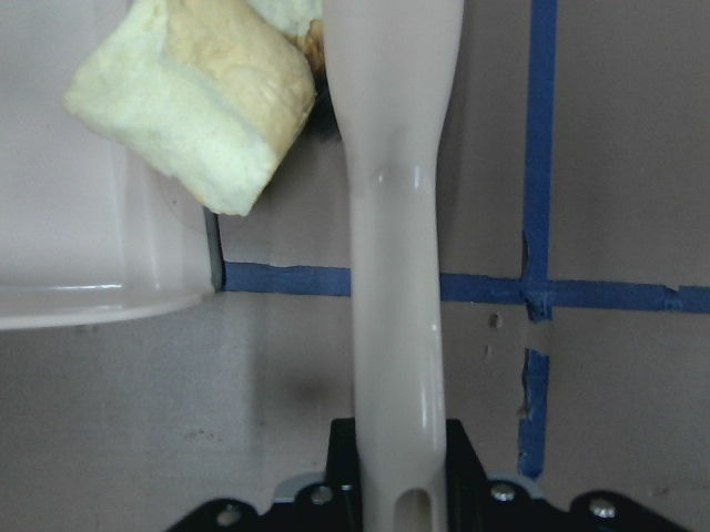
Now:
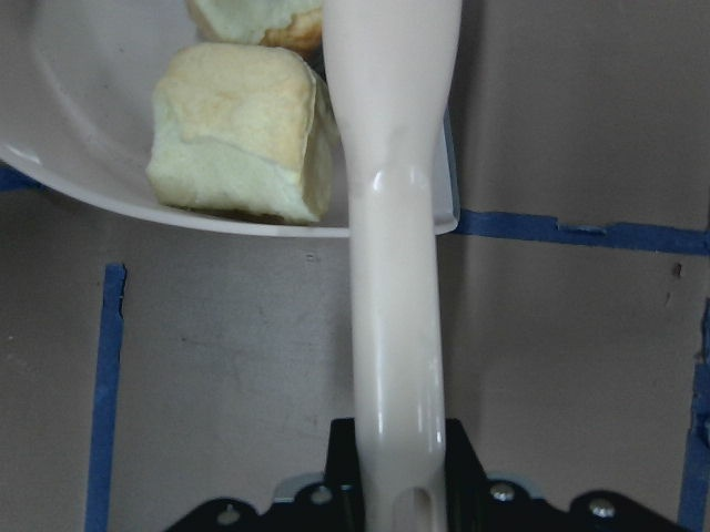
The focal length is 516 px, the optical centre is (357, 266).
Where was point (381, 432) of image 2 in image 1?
moved
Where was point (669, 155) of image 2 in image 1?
[479, 199]
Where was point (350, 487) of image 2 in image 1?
on the gripper
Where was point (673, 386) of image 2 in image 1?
[497, 445]
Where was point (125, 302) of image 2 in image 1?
out of view
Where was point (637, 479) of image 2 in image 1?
out of view
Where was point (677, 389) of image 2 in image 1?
[501, 449]
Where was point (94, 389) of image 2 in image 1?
out of view
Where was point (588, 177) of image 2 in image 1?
hidden
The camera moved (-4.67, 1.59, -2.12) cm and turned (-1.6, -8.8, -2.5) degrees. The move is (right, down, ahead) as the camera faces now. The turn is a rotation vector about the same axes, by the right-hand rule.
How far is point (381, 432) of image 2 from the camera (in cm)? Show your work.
Same point in image 1: it moved, so can't triangulate
Depth: about 13.4 cm
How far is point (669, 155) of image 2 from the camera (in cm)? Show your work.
Same point in image 1: (479, 199)
Lens distortion: small
With the camera's turn undone = (479, 199) rotated by (1.6, 8.8, 2.5) degrees = (571, 188)
Disparity in x = 571 - 669 = -98 px
Pixels from centre = 571 - 357 = 214 px
Depth = (focal length * move right - pixels from centre * move ahead) / disparity = (516 * (-4.67) - 214 * (-2.12)) / (-98) = (-2409.72 - (-453.68)) / (-98) = -1956.04 / (-98) = 20.0 cm
